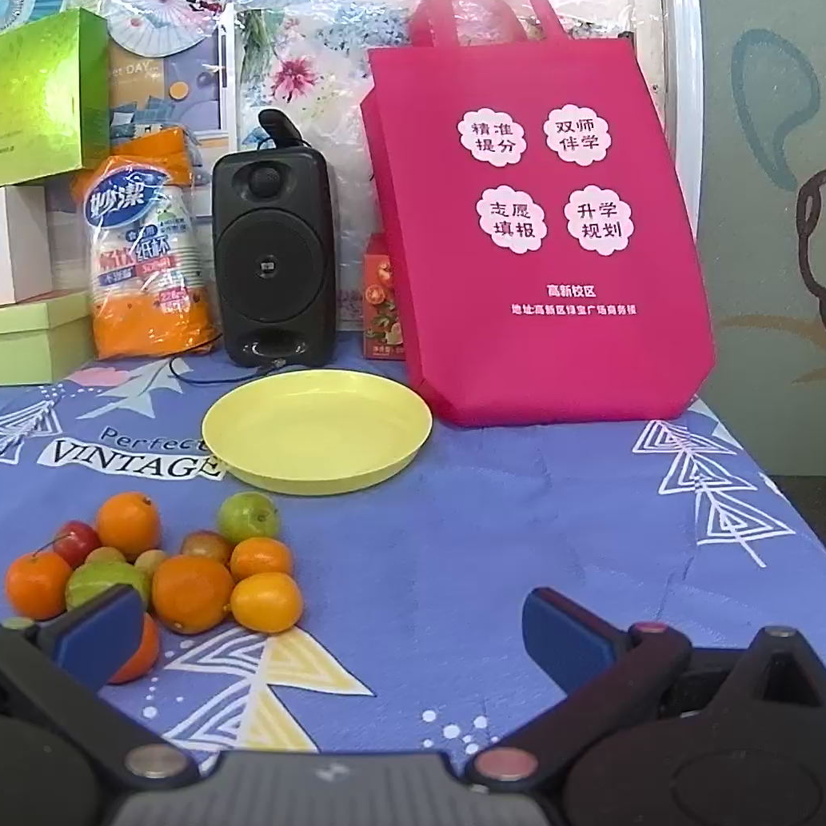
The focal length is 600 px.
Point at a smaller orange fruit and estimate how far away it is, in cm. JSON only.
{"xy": [264, 601], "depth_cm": 28.0}
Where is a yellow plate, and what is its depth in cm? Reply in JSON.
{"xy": [317, 432], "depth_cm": 49.2}
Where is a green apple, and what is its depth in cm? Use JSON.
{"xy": [245, 514], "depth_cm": 34.1}
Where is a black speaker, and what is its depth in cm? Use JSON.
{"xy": [273, 201], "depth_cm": 56.1}
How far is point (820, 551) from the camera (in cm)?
29.8
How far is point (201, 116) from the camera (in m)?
0.63
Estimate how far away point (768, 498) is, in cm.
36.0
